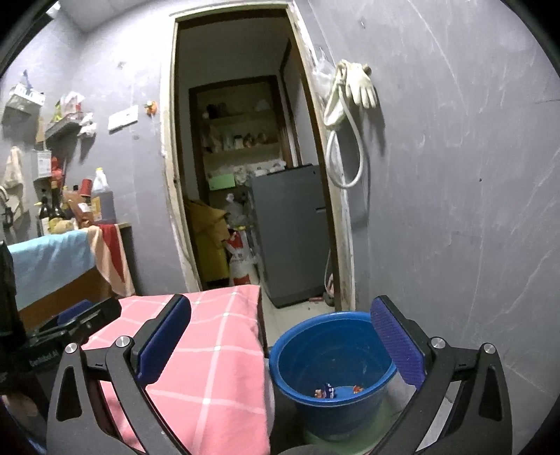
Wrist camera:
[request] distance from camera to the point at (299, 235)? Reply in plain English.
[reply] Maybe 1.30 m.
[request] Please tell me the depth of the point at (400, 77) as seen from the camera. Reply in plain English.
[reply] Looks like 0.47 m.
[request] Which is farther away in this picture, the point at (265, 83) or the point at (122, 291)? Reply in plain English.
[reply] My answer is the point at (265, 83).
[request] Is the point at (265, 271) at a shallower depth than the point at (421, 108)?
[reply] nope
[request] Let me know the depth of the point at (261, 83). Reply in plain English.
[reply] Maybe 1.95 m.
